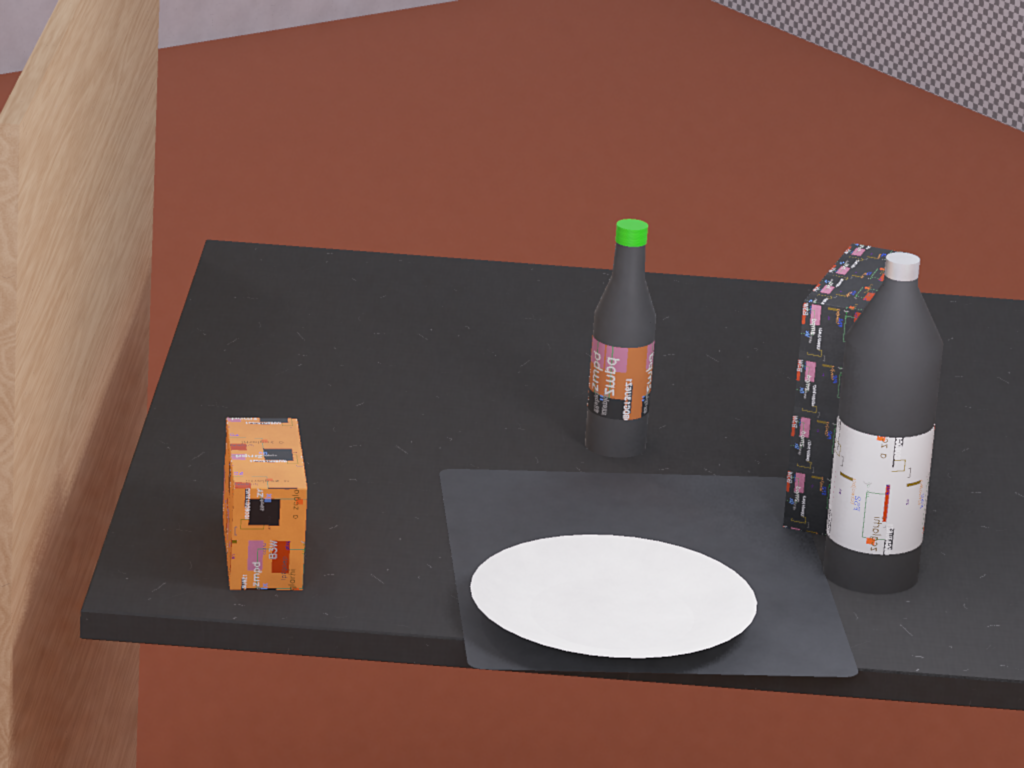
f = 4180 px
<question>What is the distance between the camera and the bottle near (884, 438)?</question>
<answer>3.76 m</answer>
<question>Depth to the plate near (613, 596), please.</question>
<answer>3.77 m</answer>
<question>So how far away from us is the box near (264, 504) in this picture?</question>
<answer>3.72 m</answer>
<question>What is the depth value of point (498, 592)?</question>
<answer>3.74 m</answer>
<question>Estimate the camera's range to point (696, 601).</question>
<answer>3.77 m</answer>
